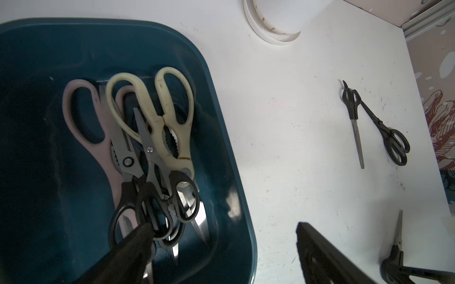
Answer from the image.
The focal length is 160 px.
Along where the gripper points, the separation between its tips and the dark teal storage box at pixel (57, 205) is 4.0 centimetres.
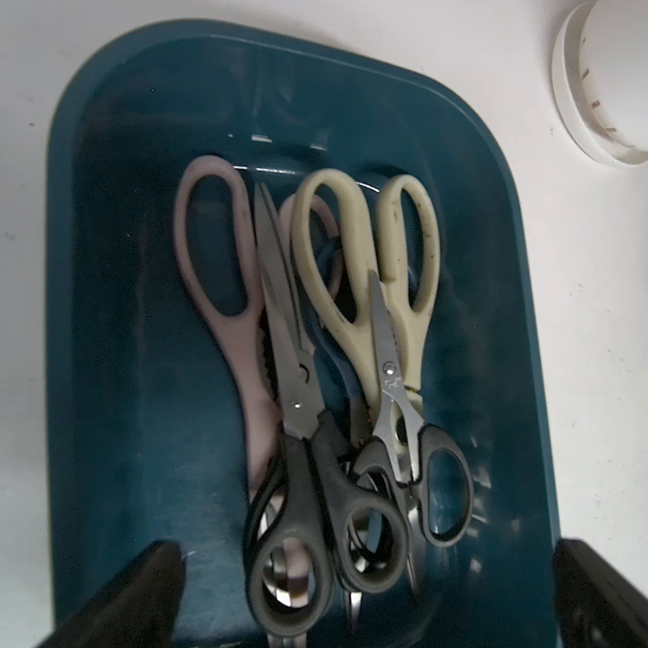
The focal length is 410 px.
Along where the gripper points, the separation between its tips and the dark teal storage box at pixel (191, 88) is 9.5 centimetres.
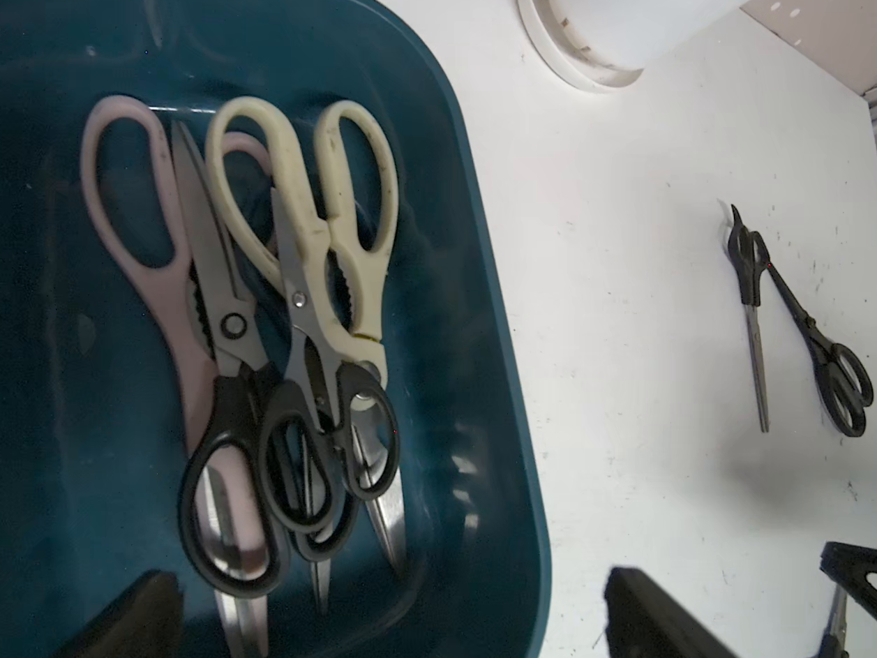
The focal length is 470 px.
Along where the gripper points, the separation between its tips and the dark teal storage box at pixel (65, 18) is 10.8 centimetres.
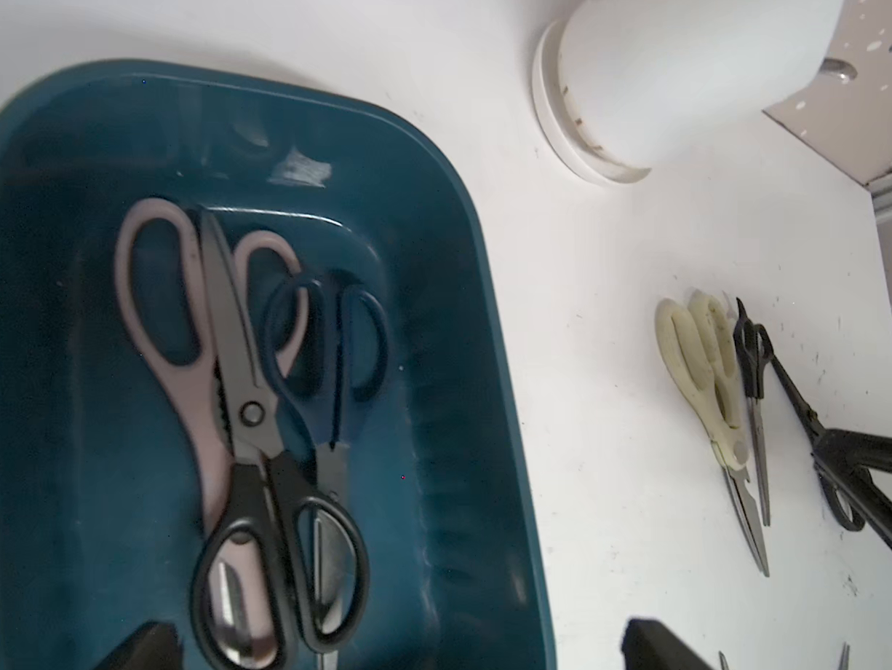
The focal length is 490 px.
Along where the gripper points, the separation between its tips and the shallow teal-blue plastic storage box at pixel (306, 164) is 15.1 centimetres.
